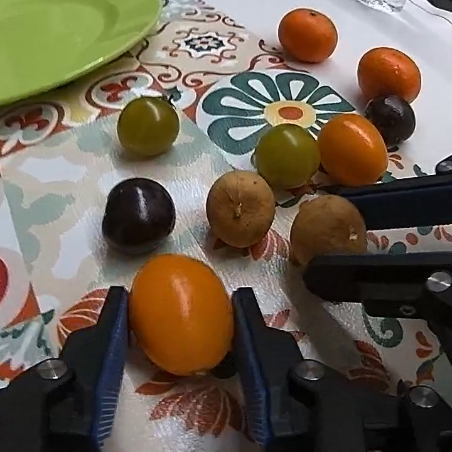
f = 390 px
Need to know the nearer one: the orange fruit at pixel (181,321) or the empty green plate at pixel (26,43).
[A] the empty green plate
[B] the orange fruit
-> [B]
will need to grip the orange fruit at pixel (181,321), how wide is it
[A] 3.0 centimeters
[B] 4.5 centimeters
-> [A]
